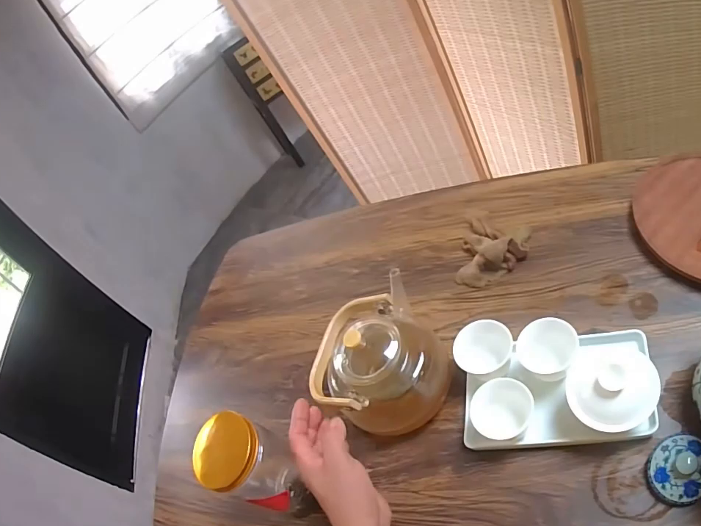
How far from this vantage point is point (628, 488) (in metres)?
0.34

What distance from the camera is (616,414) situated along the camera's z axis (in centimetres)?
33.9

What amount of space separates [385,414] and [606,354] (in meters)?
0.24

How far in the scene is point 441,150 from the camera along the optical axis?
4.941 ft

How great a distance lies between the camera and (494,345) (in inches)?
17.89

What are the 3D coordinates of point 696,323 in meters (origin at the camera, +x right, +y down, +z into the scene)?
(0.386, 0.055, 0.397)

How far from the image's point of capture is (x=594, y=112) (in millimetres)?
888

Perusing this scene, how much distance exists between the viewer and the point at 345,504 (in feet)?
1.16

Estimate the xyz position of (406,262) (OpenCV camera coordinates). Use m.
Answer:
(0.083, 0.000, 0.663)

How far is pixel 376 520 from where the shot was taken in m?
0.35

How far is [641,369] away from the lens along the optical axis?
34.5 centimetres

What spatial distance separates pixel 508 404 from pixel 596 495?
5.19 inches

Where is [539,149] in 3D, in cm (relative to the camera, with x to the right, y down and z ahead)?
(51.0, -33.6, 116.7)

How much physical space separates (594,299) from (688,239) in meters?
0.15

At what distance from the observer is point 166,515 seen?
0.59m

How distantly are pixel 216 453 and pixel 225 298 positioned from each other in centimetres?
44.6
